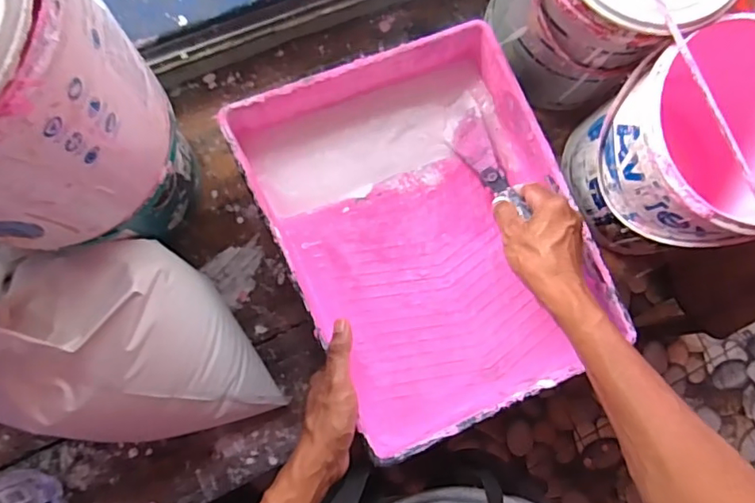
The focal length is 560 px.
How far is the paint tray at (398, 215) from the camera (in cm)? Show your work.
Endpoints: (350, 62), (511, 406)
Real span ≈ 37.3 cm
Span in the image = √((511 − 350)² + (406 − 62)²) = 380 px
Depth = focal length × real span ÷ span in the image = 560 × 37.3 ÷ 380 = 55.0 cm
